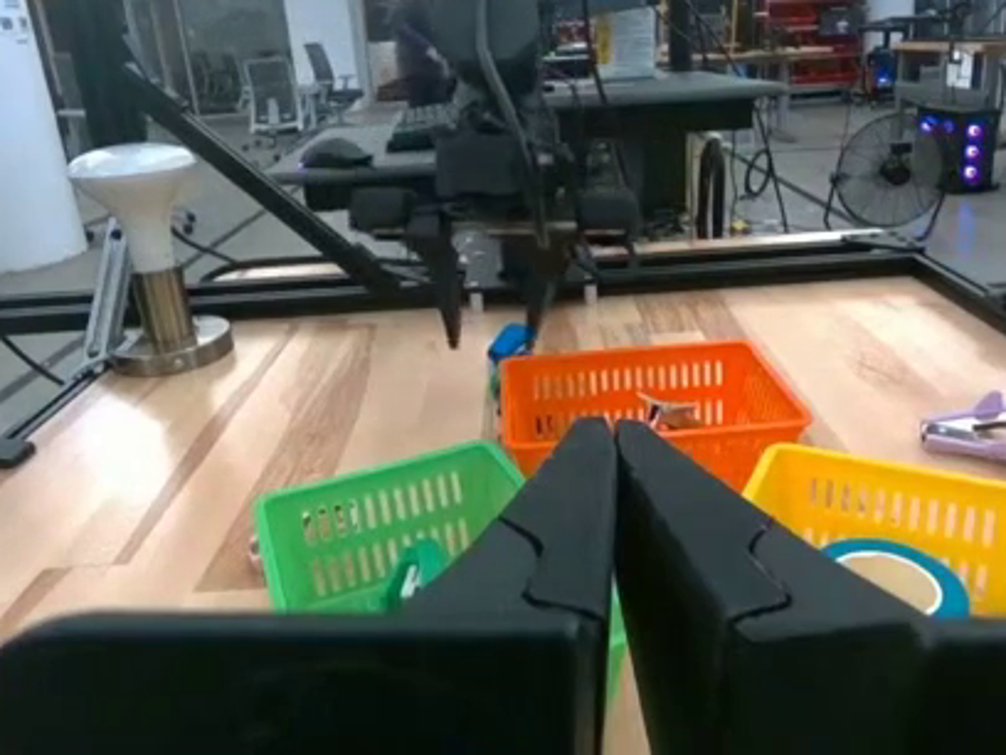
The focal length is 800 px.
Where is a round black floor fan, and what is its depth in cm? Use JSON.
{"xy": [888, 191], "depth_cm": 340.2}
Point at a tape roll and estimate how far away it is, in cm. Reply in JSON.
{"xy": [893, 566], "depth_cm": 33.1}
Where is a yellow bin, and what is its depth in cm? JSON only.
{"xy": [975, 521], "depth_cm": 32.9}
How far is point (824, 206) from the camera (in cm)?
325.0
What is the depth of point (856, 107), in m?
4.174
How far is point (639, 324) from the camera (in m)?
0.683
